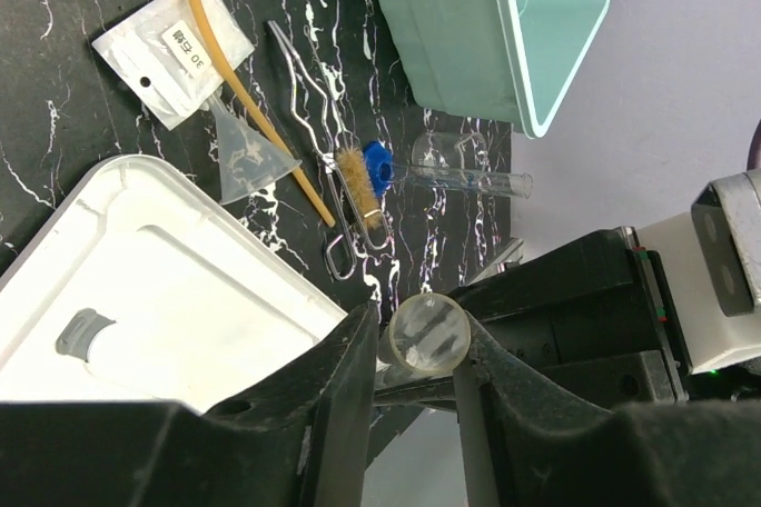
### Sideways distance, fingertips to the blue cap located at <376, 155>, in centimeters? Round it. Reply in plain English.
The side-to-side move that centers the gripper on the blue cap located at <376, 155> is 4 centimeters to the left.

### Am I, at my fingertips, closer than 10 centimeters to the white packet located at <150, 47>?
No.

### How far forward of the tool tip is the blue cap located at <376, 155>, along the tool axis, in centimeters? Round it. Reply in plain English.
Along the tool axis, the blue cap located at <376, 155> sits beyond the tool tip by 30 centimeters.

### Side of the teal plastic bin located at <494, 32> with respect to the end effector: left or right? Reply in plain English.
The lateral correction needed for the teal plastic bin located at <494, 32> is to the right.

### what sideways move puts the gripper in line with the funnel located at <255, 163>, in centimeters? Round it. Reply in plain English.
To be in line with the funnel located at <255, 163>, the fingertips should slide 12 centimeters to the left.

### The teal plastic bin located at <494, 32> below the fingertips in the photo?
No.

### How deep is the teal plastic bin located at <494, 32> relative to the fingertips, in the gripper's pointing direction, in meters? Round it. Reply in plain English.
Counting only the direction the gripper points, the teal plastic bin located at <494, 32> is ahead of the jaw tips by 0.31 meters.

